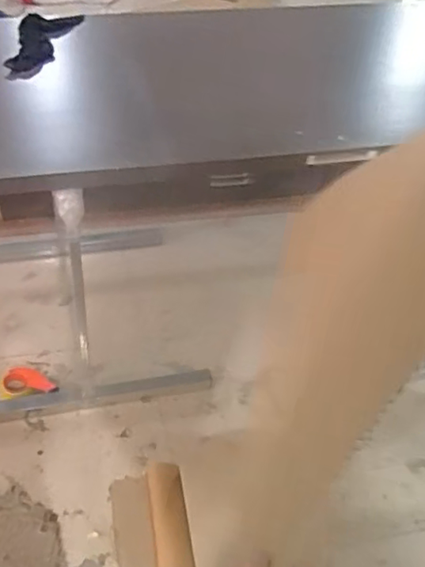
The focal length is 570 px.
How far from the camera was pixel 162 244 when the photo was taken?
2307mm

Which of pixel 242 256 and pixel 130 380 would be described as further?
pixel 242 256

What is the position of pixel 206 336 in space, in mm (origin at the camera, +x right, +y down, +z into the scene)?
(-21, 183, 1954)

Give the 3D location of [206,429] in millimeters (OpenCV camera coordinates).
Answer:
(-20, 449, 1714)

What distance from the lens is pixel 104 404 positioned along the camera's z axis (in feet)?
5.544

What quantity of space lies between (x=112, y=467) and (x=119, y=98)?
100.8 centimetres

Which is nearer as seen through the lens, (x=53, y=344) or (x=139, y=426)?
(x=139, y=426)

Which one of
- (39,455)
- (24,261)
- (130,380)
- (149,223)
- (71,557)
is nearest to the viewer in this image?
(71,557)

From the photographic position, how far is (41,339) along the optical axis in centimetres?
185.7

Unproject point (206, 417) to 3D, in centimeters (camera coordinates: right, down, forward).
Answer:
(-2.0, 41.6, 173.2)

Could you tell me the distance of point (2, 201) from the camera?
224.6 cm

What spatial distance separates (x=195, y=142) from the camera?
1.453m

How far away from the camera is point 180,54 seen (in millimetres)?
1509

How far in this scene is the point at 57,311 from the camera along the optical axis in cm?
194.7

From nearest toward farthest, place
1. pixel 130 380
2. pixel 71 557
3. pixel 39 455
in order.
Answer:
pixel 71 557, pixel 39 455, pixel 130 380

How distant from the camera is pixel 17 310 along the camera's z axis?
77.20 inches

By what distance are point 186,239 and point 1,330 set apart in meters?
0.820

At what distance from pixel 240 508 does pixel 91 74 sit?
4.011ft

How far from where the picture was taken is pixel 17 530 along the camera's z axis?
1412 mm

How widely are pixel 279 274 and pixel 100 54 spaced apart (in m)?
0.997

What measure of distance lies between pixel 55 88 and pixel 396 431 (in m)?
1.423
